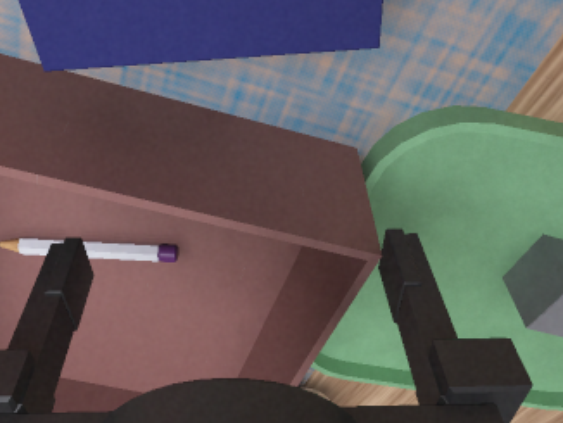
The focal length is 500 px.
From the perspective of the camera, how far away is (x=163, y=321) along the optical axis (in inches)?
11.38

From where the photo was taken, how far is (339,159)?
0.205 metres

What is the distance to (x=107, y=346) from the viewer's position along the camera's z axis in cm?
30.4

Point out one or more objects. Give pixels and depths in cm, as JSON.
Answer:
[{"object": "bin", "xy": [85, 140], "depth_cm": 16.3}, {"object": "pencil", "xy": [97, 249], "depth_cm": 24.0}]

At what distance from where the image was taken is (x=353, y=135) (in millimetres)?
212

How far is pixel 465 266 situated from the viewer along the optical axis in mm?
261

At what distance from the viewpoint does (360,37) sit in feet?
0.466

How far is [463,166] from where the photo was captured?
0.220 meters

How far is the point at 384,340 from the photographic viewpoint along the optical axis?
30.1cm
